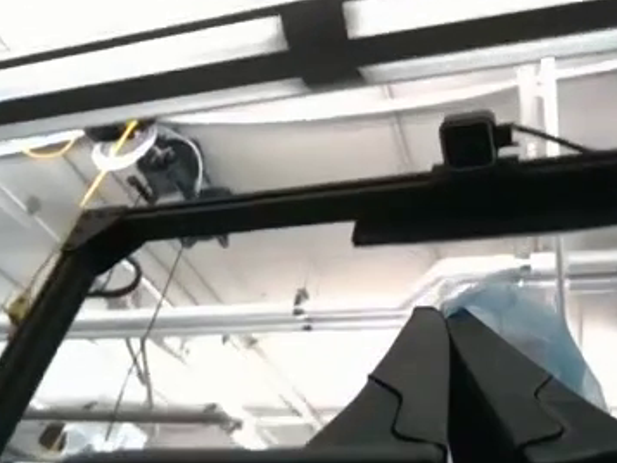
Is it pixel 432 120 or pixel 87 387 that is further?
pixel 87 387

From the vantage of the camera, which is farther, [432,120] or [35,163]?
[35,163]

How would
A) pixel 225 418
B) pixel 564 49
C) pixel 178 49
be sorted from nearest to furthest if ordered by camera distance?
pixel 564 49 < pixel 178 49 < pixel 225 418

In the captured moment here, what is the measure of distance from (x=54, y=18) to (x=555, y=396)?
252.3cm

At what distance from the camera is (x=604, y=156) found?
0.44 meters

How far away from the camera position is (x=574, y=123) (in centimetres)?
202.0

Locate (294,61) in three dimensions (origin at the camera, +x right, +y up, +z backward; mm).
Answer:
(-24, 348, -1163)

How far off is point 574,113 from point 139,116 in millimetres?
1530

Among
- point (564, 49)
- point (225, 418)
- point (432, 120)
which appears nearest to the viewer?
point (564, 49)

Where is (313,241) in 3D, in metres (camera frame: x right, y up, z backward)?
(0.040, -0.051, -3.012)

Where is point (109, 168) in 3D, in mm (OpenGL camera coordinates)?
(-762, 246, -2322)

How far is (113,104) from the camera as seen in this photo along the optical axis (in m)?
1.37

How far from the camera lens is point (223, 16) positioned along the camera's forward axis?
3.825 feet

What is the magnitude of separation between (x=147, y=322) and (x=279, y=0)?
2.75m

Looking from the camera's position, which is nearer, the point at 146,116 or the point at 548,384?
the point at 548,384

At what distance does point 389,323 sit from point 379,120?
109.4 centimetres

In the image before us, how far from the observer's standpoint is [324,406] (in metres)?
4.23

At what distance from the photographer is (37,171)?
3.03m

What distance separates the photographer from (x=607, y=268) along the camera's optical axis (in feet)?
7.50

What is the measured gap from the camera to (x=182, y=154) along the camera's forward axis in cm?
259.3

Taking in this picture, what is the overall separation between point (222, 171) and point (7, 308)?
2071 mm

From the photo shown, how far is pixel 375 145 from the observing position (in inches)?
96.43

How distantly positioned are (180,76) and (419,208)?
907 mm
